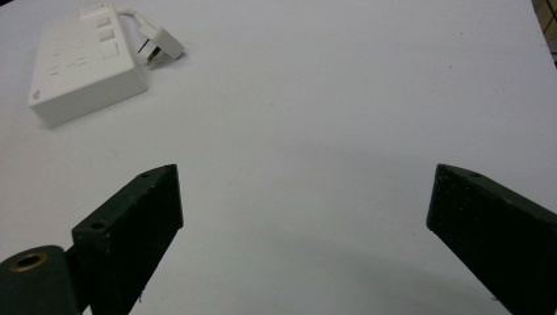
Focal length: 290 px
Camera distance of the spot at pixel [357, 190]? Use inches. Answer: Approx. 6.1 inches
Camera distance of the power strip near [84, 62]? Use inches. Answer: Approx. 10.1 inches
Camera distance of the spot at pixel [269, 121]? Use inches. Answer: Approx. 8.0 inches
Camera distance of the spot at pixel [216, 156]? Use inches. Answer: Approx. 7.4 inches
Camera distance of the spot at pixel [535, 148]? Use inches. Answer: Approx. 6.2 inches
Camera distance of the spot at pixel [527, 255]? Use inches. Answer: Approx. 2.5 inches
